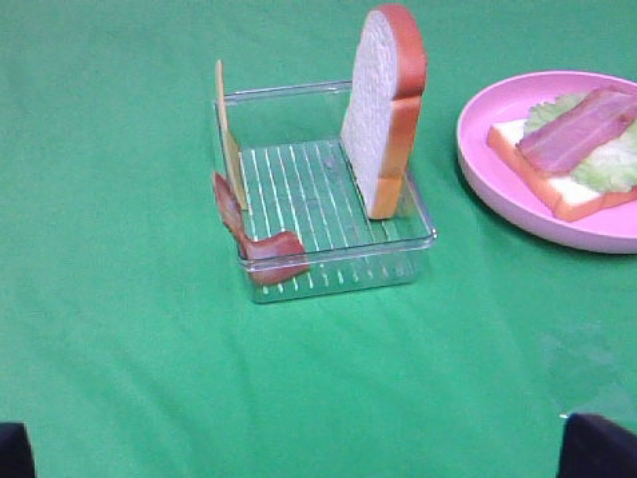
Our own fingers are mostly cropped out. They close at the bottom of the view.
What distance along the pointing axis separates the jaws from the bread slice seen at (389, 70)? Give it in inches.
About 14.4 inches.

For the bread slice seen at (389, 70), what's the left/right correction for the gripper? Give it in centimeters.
Approximately 6.7 centimeters right.

